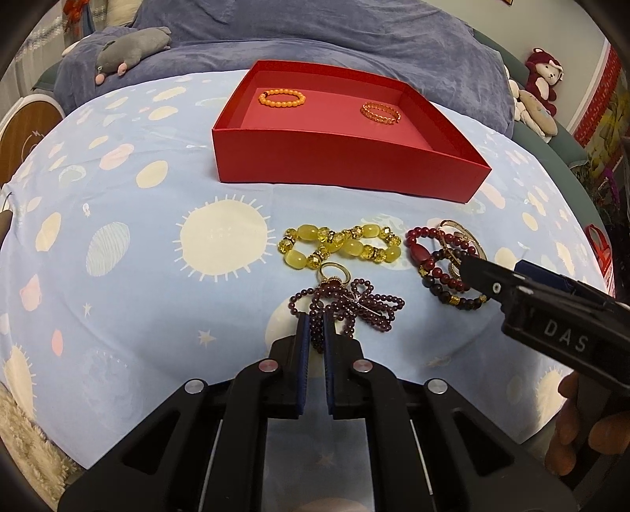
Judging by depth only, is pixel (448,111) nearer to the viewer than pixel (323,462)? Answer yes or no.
No
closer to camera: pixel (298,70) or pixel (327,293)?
pixel (327,293)
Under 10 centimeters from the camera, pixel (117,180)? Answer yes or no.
No
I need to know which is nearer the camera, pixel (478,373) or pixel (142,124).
pixel (478,373)
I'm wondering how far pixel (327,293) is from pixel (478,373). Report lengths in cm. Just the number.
12.1
